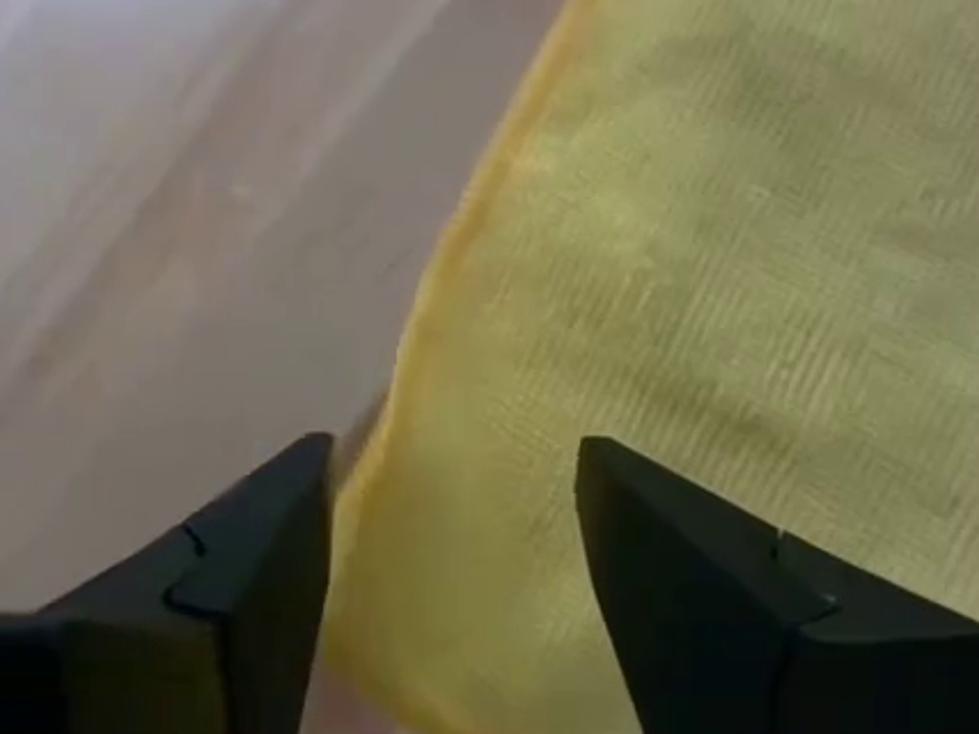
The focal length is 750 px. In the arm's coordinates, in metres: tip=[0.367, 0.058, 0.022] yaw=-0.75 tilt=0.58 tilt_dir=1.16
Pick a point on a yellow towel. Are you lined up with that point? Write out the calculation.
Yellow towel: at (780, 269)
Going straight down, the gripper lands at: (492, 476)
Gap right in the picture ~ 0.054 m
Gap up in the picture ~ 0.036 m
Picture right, in the arm's axes = (cos(yaw), sin(yaw)) = (cos(-0.75), sin(-0.75)) = (0.732, -0.682)
Picture up, in the arm's axes = (-sin(yaw), cos(yaw)) = (0.682, 0.732)
Move = gap right * picture right + gap up * picture up = 0.054 * (0.732, -0.682) + 0.036 * (0.682, 0.732) = (0.064, -0.010) m
New position = tip + move = (0.367, 0.058) + (0.064, -0.010) = (0.431, 0.048) m
Distance to move = sqrt(0.064**2 + (-0.010)**2) = 0.065 m
Lined up (within 0.02 m)? 0.065 >= 0.02, so no
